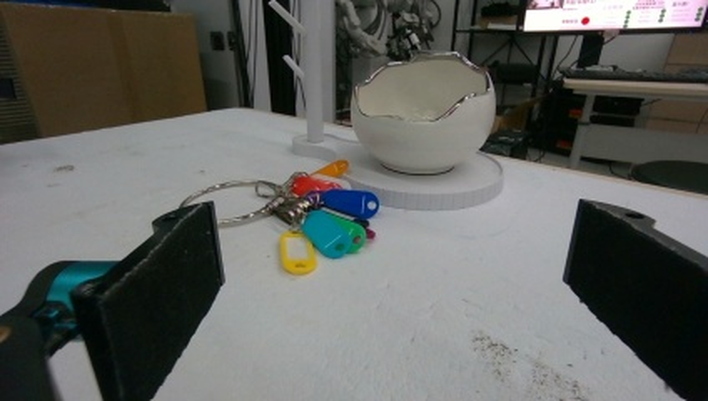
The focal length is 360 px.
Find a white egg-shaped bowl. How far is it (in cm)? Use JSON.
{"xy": [423, 104], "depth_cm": 37.6}
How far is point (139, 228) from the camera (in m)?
0.277
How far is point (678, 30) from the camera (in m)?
1.270
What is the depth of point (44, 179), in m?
0.370
